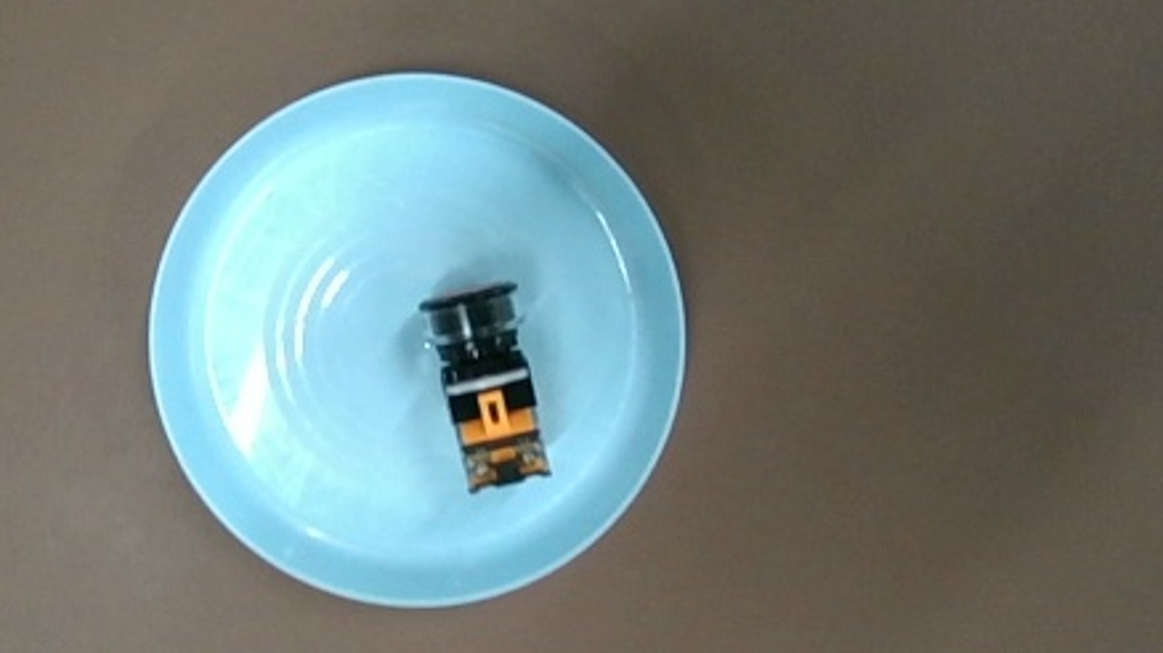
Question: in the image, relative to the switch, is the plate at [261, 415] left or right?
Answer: left

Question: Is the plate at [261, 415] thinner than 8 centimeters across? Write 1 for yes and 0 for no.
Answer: 0

